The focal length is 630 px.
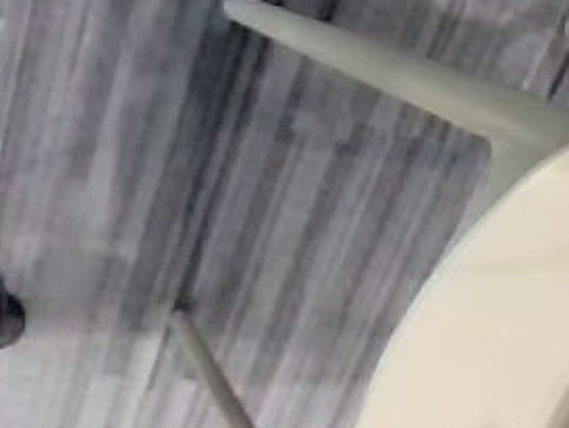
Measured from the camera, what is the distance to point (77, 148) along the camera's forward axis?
0.67 meters

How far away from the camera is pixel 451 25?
0.83 metres

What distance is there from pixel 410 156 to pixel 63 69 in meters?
0.46

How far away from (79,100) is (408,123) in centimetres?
41.1

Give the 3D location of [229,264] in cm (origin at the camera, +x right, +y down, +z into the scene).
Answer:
(-7.2, 6.4, 80.7)

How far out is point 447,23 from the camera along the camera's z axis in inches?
32.67

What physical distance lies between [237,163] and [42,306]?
292 millimetres

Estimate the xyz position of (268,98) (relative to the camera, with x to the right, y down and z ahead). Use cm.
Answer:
(-2.0, -13.7, 74.4)

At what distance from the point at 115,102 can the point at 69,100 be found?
5.1 centimetres

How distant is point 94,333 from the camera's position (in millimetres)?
759

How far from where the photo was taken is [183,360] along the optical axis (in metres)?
0.82

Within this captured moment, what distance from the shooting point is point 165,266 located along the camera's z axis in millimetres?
771

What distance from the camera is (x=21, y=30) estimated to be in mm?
584

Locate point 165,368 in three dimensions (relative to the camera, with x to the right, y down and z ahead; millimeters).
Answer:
(-157, 201, 815)

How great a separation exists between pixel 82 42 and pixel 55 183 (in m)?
0.16

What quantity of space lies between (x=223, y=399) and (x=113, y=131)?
0.35 meters

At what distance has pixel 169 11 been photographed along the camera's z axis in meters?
0.66

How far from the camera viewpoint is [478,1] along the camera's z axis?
0.84m
